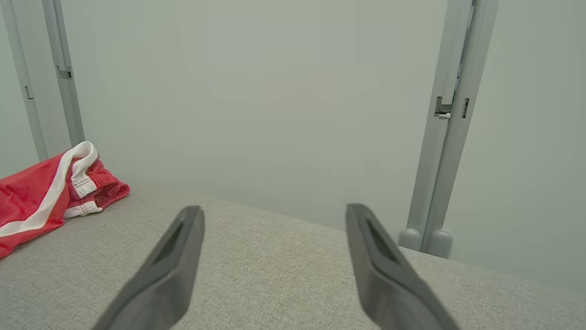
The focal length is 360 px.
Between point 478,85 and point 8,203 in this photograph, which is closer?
point 8,203

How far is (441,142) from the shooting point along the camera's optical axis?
25.85 inches

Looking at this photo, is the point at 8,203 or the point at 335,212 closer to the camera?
the point at 8,203

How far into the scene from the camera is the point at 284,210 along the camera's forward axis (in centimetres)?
82.2

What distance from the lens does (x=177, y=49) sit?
804 millimetres

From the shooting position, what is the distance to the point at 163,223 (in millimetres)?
435

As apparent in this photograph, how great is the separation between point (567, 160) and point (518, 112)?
0.107 metres

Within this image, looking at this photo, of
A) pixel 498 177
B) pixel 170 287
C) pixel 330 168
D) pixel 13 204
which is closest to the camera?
pixel 170 287

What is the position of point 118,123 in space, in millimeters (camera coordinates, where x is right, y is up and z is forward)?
(-475, 115, 949)

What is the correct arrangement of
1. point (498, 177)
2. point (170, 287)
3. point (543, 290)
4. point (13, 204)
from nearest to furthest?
point (170, 287) → point (543, 290) → point (13, 204) → point (498, 177)

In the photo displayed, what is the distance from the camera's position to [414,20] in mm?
611

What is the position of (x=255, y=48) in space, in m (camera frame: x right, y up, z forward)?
(-0.075, 0.233, 0.731)

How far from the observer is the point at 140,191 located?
1.755 feet

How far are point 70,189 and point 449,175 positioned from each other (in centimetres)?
61.4

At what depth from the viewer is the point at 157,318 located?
71mm

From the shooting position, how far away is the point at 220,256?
370 mm

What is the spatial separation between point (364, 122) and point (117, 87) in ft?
2.115

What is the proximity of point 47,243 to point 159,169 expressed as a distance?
0.577 meters

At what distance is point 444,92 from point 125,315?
0.649 meters

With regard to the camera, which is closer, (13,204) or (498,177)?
(13,204)

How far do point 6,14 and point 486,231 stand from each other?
116.0 centimetres

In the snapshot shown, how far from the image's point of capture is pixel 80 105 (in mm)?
987

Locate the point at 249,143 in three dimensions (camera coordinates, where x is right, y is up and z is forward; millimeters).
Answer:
(-98, 47, 805)
